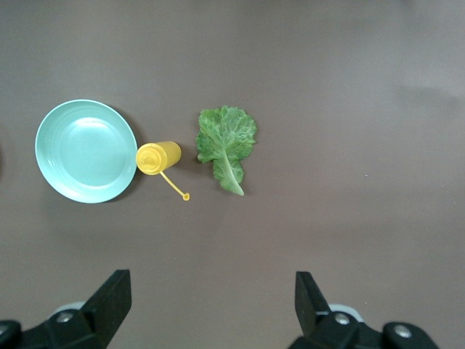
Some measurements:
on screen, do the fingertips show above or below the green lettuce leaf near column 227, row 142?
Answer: below
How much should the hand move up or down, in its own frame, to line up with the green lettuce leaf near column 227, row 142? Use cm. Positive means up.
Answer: 8.0
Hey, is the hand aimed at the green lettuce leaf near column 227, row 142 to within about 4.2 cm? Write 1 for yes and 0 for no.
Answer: 0
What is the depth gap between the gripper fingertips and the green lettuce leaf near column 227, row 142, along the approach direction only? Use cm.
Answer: 37.9
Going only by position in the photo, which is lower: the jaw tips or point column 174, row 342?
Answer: point column 174, row 342
